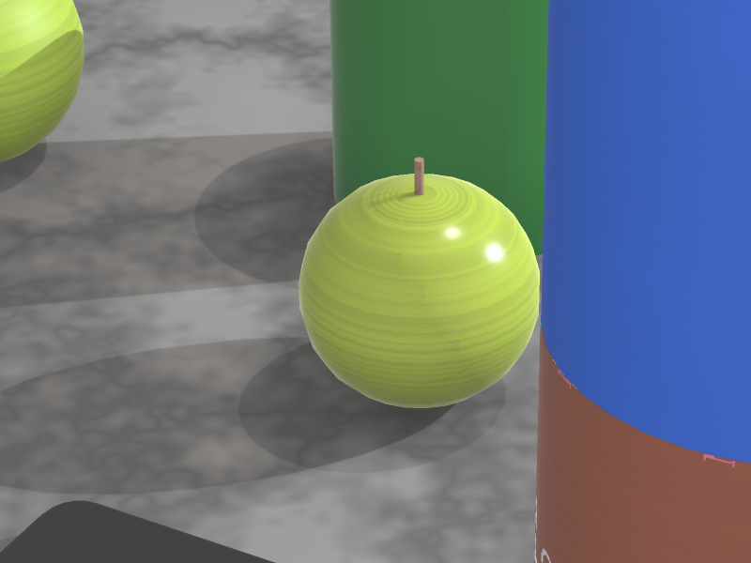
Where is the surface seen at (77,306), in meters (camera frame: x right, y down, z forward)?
(-0.086, 0.007, 0.766)

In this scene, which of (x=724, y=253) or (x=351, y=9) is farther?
(x=351, y=9)

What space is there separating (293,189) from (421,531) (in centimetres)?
18.1

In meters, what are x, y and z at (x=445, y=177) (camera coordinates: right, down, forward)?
(0.019, -0.028, 0.709)

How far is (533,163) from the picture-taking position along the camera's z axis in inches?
30.32

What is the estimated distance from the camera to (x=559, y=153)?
0.43m

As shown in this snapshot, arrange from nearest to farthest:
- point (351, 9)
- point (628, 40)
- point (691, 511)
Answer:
point (628, 40) → point (691, 511) → point (351, 9)

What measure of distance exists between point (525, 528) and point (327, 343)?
0.241ft

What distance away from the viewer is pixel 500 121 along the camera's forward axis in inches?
29.92

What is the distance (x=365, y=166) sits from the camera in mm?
784

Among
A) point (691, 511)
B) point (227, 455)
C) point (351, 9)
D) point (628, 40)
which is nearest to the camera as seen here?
point (628, 40)

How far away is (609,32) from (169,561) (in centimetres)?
27.7

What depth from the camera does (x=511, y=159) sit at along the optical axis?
30.20 inches

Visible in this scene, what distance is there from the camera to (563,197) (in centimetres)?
43.3

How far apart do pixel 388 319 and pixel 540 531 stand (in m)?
0.21

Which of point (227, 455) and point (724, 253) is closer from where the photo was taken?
point (724, 253)

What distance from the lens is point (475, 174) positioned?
2.522 feet

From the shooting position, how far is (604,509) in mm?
449

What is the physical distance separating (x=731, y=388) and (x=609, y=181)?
1.51 inches

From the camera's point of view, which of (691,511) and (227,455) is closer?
(691,511)

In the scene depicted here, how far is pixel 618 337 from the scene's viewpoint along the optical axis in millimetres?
430

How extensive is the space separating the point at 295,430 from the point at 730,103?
0.33 metres

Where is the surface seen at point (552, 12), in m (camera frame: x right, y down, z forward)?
(0.028, -0.043, 0.427)
